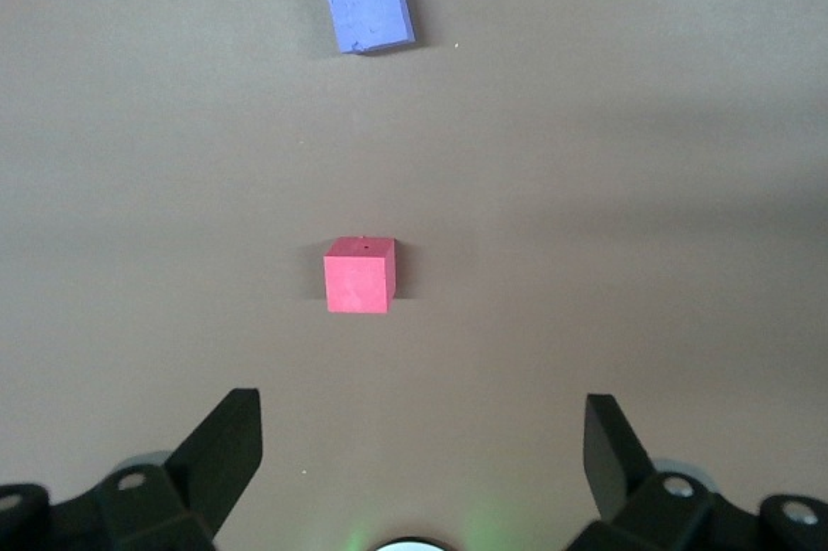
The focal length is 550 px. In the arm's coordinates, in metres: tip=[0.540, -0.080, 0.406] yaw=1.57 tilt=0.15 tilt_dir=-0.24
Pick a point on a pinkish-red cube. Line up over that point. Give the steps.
Pinkish-red cube: at (360, 274)
Spot straight below the gripper: (461, 185)
Gap right in the picture ≈ -0.098 m
Gap up in the picture ≈ -0.077 m
Picture right, in the arm's axes = (cos(yaw), sin(yaw)) = (cos(1.57), sin(1.57)) = (0.001, 1.000)
Picture up, in the arm's axes = (-sin(yaw), cos(yaw)) = (-1.000, 0.001)
Move = gap right × picture right + gap up × picture up = -0.098 × (0.001, 1.000) + (-0.077) × (-1.000, 0.001) = (0.077, -0.098) m
New position = tip + move = (0.540, -0.080) + (0.077, -0.098) = (0.617, -0.178) m
Distance to move = √(0.077² + (-0.098)²) = 0.125 m
Lined up before the move (within 0.02 m)? 0.125 ≥ 0.02, so no
